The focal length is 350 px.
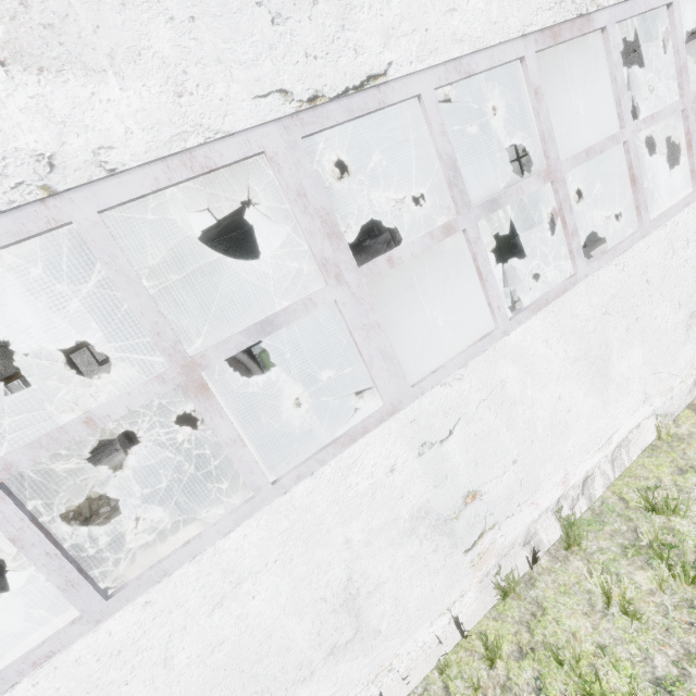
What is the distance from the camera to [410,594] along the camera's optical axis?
11.2 ft

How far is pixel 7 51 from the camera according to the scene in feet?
6.16

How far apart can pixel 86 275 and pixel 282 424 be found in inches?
372

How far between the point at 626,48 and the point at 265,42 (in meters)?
18.0

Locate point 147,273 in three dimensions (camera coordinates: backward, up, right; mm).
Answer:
(-17891, 3830, -10315)

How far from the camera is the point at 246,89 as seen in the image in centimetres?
236

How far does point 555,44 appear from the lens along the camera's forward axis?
345 centimetres

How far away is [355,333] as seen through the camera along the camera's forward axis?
9.56 feet

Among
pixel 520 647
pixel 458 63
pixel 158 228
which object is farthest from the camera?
pixel 158 228

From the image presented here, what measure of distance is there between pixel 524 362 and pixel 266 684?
12.3 ft

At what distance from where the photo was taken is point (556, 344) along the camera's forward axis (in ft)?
12.7

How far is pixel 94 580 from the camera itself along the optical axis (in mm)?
2391

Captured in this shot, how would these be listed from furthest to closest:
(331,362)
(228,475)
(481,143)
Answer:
(481,143) → (331,362) → (228,475)

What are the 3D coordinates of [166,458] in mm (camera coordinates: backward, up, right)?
(-8414, -2669, -4378)

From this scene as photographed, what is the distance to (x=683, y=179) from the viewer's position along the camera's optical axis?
13680 millimetres

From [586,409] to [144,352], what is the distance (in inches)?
767

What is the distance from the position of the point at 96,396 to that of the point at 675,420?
404 inches

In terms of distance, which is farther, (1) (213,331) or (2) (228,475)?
(1) (213,331)

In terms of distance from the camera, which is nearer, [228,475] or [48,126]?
[48,126]

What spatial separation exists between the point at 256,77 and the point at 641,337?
5.20 m

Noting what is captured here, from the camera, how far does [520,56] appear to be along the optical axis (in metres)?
3.30

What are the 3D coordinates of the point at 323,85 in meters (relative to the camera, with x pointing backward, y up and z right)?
(-2.56, 1.93, -0.18)
